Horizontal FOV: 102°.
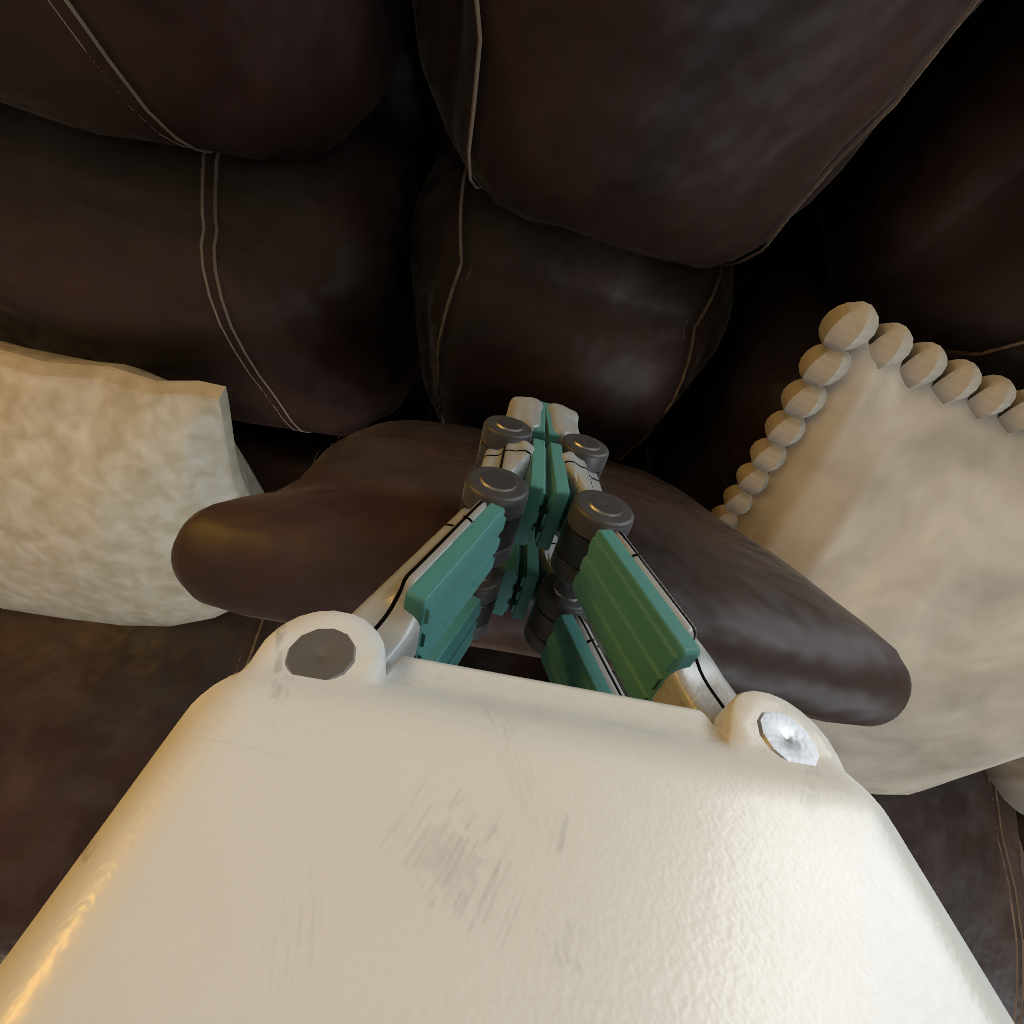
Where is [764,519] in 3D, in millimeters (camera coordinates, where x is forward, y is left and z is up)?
(299, -183, -5)

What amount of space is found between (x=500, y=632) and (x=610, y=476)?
18.0 centimetres

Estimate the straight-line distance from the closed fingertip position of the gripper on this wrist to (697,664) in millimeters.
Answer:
91

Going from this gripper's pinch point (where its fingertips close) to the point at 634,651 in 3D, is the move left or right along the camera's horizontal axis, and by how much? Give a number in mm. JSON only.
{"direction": "right", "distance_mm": 17}

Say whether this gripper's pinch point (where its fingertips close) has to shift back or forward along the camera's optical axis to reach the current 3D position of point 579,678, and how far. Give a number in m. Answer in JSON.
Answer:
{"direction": "back", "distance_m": 0.054}

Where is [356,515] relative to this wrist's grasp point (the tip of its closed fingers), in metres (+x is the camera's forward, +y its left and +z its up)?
(-0.006, 0.060, -0.013)

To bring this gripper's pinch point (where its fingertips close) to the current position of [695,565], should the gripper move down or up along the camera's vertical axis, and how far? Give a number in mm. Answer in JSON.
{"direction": "down", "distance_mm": 35}

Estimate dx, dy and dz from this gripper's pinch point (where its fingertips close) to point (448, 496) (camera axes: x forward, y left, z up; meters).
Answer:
(0.026, 0.033, -0.005)

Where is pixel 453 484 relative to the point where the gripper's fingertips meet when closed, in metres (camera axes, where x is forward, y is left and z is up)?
(0.041, 0.033, 0.001)

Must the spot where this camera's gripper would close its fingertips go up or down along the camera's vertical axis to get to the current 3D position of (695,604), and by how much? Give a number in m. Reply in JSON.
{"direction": "down", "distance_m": 0.046}

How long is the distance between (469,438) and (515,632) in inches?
7.37

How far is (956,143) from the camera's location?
0.710 ft

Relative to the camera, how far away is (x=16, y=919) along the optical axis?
1.142 ft

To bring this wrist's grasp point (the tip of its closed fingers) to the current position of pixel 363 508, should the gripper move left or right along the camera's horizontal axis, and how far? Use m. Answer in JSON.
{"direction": "left", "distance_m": 0.059}

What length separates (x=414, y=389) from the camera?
27.81 inches

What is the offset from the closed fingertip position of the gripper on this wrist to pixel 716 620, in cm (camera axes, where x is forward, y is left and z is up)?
(0.4, -7.0, -5.2)

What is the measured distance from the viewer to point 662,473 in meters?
0.498

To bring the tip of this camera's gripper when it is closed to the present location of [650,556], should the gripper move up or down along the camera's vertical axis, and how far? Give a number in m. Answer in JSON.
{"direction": "down", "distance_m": 0.031}

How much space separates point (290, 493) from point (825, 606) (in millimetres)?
223

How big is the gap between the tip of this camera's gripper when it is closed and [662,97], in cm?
17.4
